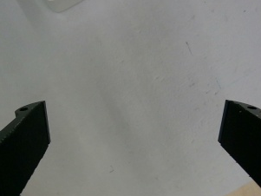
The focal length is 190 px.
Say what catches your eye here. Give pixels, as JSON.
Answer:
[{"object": "strip", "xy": [62, 0]}]

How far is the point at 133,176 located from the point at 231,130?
0.468 ft

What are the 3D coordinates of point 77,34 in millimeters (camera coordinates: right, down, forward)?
(-52, -62, 181)

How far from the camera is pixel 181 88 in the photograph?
0.207 metres

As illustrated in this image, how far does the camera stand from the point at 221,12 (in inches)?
8.04

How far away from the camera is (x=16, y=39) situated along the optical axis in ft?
0.564

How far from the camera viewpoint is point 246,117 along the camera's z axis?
0.085 meters

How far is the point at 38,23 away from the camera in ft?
0.570

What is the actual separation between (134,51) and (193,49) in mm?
64

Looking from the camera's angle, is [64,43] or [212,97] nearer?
[64,43]

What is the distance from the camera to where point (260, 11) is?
0.211 metres

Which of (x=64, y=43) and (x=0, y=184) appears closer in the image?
(x=0, y=184)

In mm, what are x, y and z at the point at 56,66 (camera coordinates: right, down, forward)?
(-73, -32, 181)

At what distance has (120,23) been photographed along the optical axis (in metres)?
0.187

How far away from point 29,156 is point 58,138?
11.9cm

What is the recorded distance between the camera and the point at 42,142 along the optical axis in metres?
0.093

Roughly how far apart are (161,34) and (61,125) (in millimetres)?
139

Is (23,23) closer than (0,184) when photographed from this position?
No
